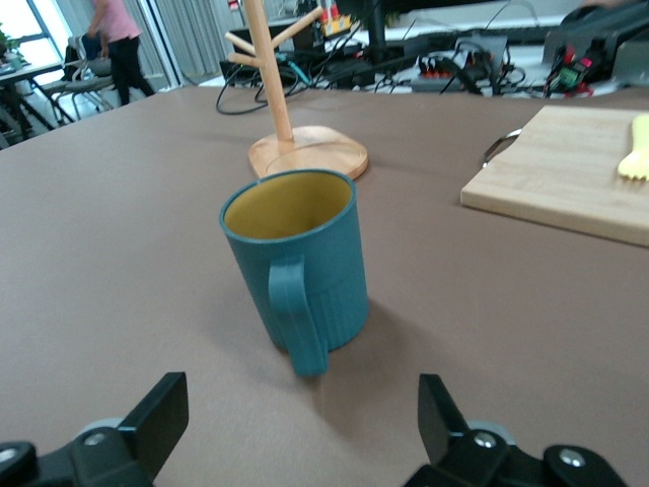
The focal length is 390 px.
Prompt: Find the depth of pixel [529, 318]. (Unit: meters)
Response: About 0.252 meters

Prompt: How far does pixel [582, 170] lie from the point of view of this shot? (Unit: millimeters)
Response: About 353 millimeters

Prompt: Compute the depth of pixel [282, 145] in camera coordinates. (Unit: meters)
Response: About 0.560 meters

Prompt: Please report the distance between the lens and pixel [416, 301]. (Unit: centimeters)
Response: About 28.2 centimeters

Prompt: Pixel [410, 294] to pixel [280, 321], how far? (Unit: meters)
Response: About 0.123 meters

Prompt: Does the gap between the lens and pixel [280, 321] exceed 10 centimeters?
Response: Yes

